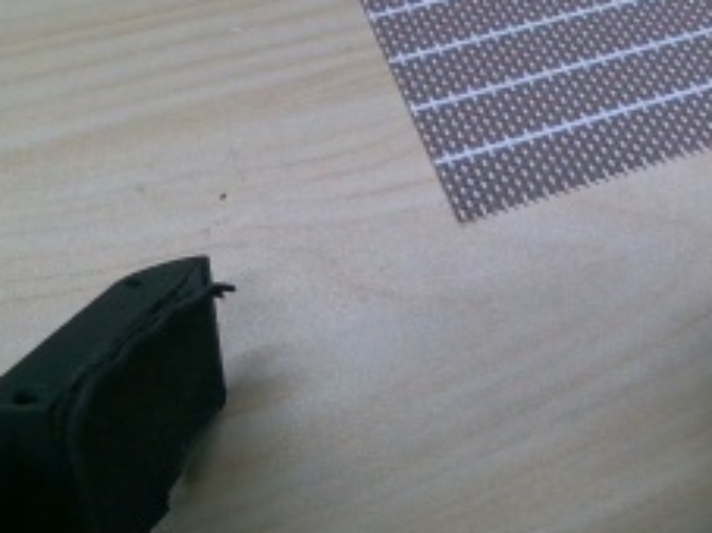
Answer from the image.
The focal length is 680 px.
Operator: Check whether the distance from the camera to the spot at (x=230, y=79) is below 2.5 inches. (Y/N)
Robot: N
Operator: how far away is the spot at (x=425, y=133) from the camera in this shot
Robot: 4.8 inches
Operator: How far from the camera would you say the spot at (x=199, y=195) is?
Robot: 4.8 inches
